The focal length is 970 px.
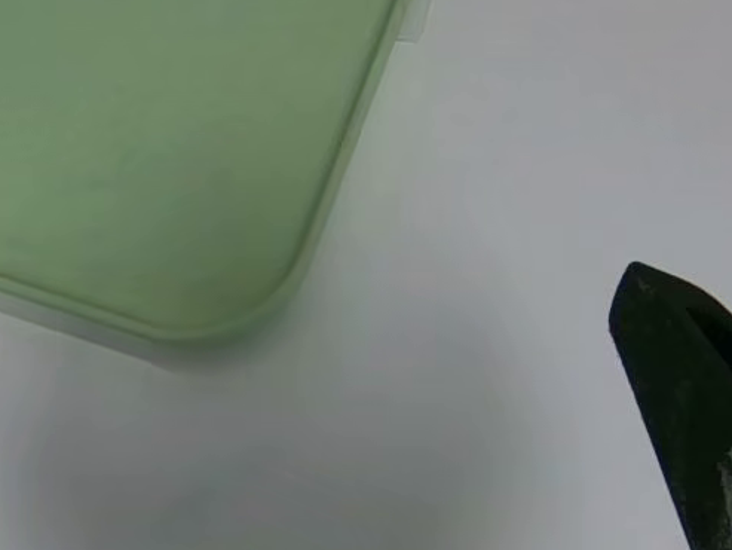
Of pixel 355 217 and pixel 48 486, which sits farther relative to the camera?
pixel 355 217

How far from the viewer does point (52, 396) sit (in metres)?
0.244

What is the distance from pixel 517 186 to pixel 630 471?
0.077 m

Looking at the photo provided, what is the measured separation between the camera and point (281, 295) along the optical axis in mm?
248

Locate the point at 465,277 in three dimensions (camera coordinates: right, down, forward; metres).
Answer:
(0.024, 0.001, 0.255)

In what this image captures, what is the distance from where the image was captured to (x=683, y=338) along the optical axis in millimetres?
110

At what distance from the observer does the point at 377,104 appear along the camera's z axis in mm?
275

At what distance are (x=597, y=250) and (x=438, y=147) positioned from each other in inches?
1.90

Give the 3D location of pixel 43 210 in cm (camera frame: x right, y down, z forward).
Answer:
(-9.1, -1.9, 26.3)

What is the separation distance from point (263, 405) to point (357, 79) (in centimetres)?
9.5

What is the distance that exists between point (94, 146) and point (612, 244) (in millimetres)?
141

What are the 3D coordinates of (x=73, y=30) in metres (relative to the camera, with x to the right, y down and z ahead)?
(-0.088, -0.074, 0.285)

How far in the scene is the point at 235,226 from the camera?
0.852 ft

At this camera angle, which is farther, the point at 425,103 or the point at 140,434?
the point at 425,103

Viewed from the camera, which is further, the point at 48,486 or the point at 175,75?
the point at 175,75

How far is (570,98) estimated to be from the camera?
273mm

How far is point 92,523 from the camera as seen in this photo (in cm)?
23.2

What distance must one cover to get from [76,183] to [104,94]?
0.029 m

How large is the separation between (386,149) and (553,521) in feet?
0.343

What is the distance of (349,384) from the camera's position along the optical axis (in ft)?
0.802

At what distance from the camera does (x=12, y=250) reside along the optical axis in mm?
258
